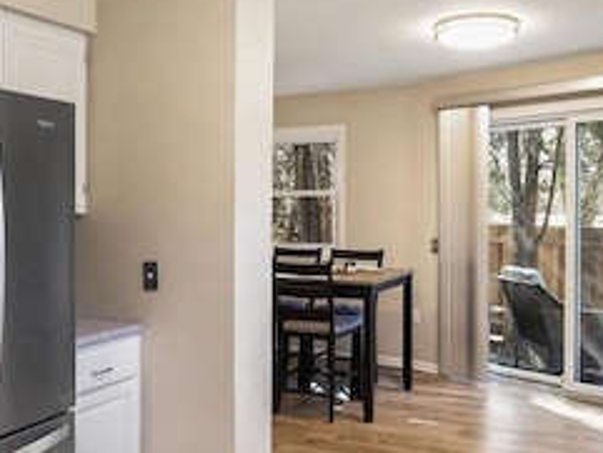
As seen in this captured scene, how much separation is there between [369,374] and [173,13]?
2615 mm

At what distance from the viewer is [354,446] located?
3665 millimetres

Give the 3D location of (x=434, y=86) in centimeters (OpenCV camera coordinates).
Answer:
(109, -114, 501)

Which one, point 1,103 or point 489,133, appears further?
point 489,133

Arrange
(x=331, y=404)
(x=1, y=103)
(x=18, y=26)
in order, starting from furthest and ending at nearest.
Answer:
(x=331, y=404) > (x=18, y=26) > (x=1, y=103)

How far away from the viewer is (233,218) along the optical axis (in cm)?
237

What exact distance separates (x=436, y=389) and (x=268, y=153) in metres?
2.88

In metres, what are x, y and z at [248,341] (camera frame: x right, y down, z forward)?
(-0.19, 0.43, 2.48)

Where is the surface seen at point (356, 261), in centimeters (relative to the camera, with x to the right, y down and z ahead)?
(48, 28, 530)

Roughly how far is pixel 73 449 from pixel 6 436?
313 millimetres

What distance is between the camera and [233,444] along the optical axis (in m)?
2.42

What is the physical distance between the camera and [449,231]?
4886 millimetres

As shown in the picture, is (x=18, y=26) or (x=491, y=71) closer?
(x=18, y=26)

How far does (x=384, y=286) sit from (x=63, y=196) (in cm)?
260

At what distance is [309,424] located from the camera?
4058mm

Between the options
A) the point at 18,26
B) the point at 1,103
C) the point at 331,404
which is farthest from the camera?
the point at 331,404

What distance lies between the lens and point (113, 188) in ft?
8.70

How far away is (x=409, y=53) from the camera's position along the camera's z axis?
421cm

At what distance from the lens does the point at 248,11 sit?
2406 mm

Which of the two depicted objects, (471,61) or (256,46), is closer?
(256,46)

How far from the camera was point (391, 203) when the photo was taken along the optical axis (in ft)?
17.6

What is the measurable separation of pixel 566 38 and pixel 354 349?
252 cm

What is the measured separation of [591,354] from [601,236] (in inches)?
33.0
